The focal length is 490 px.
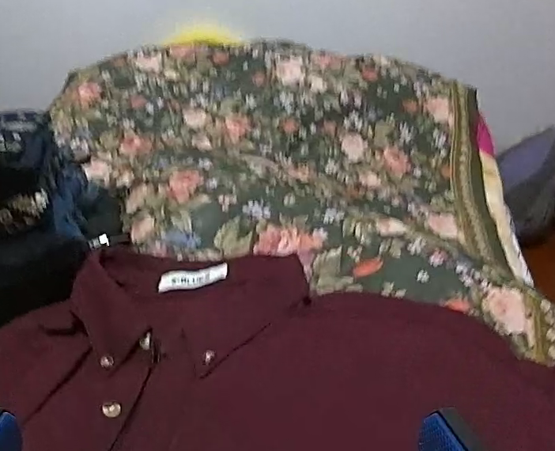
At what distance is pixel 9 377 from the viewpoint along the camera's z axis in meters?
0.331

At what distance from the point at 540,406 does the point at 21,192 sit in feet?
1.434

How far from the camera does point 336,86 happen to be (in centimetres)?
77.8

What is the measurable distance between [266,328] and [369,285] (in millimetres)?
98

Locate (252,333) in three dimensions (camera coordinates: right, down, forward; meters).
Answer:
(-0.017, 0.076, 0.337)

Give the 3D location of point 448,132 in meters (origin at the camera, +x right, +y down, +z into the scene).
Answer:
(0.292, -0.161, 0.783)

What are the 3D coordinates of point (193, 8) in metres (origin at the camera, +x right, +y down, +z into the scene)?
(-0.253, -0.713, 1.459)

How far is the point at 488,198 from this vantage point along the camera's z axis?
73.0 centimetres

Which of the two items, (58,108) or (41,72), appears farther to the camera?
(41,72)

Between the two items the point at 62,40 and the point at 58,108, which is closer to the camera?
the point at 58,108

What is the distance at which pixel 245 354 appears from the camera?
0.318 meters

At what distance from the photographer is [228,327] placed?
0.344m

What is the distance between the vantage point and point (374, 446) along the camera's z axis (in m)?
0.237

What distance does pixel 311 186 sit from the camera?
0.576 meters

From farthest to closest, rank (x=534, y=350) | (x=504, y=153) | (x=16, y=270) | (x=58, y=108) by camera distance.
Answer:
(x=504, y=153) → (x=58, y=108) → (x=16, y=270) → (x=534, y=350)

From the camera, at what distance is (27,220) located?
0.386 metres

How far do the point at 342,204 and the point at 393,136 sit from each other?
1.022 ft

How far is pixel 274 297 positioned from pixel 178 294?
0.084 m

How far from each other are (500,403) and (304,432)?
12.6cm

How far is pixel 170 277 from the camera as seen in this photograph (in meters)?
0.416

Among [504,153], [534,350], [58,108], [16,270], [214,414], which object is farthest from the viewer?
[504,153]

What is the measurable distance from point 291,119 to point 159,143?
0.696 ft

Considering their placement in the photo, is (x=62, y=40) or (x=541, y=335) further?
(x=62, y=40)
